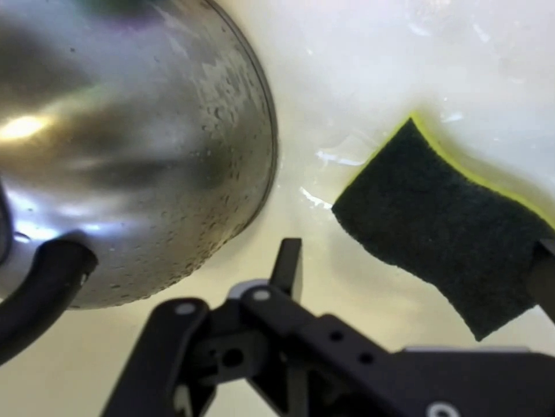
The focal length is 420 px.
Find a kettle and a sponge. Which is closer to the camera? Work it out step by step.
Kettle: pixel (119, 141), depth ≈ 17.8 cm
Sponge: pixel (436, 220), depth ≈ 22.8 cm
Comparison: 17.8 < 22.8
Closer to the camera: kettle
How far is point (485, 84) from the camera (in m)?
0.21
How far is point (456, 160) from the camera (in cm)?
22.6
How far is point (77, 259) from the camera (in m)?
0.17
